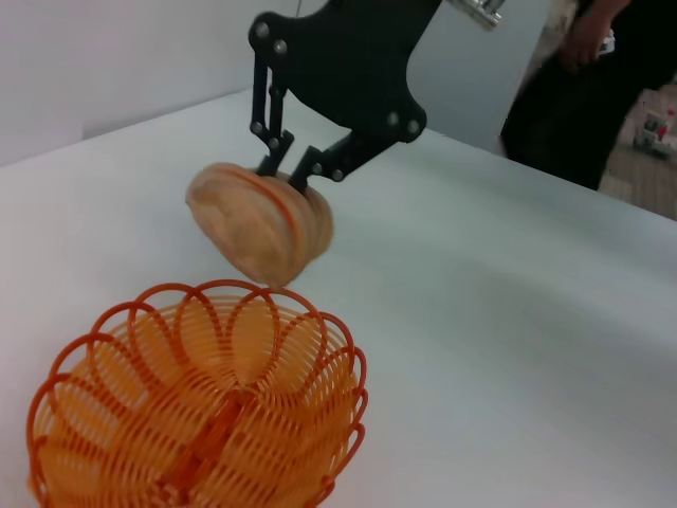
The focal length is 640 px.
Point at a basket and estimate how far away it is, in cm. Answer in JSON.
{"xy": [202, 413], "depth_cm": 31.4}
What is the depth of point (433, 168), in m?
0.73
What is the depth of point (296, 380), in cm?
34.6
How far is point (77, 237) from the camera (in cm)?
44.1
